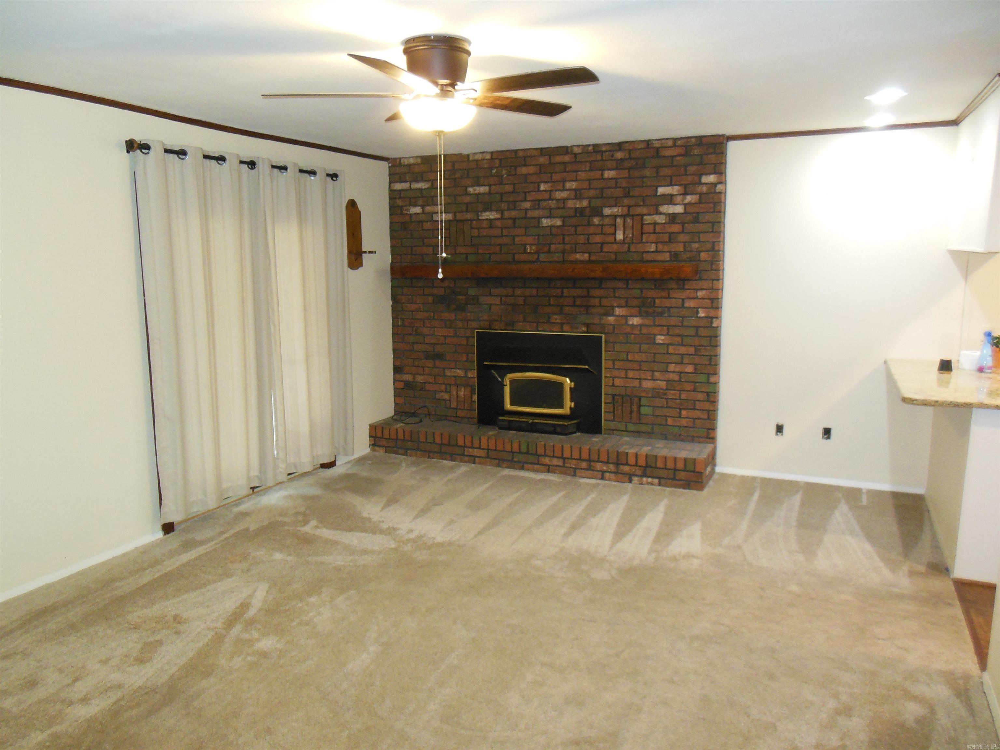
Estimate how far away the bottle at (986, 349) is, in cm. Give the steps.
Edge pixels: (985, 331), (985, 372)
Actual size ≈ 24.9 cm
Size in pixels = 372 - 331 = 41 px
Focal length ≈ 720 px
Depth = focal length × actual size / size in pixels = 720 × 24.9 / 41 = 437.3 cm
